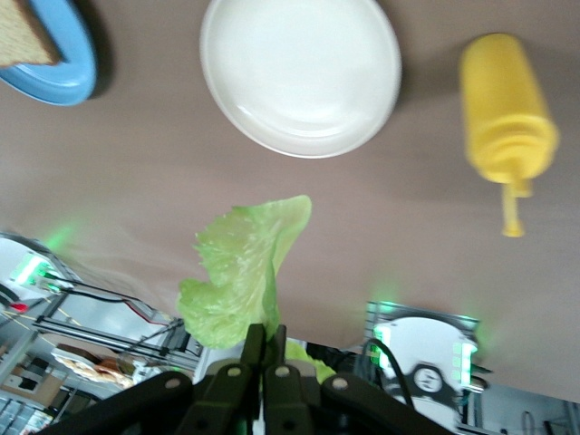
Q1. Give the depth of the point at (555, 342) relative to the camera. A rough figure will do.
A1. about 61 centimeters

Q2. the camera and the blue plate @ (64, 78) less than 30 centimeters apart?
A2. nope

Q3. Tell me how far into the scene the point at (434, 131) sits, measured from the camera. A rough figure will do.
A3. about 38 centimeters

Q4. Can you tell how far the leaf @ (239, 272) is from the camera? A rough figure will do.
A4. about 16 centimeters

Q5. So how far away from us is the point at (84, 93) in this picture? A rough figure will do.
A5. about 44 centimeters

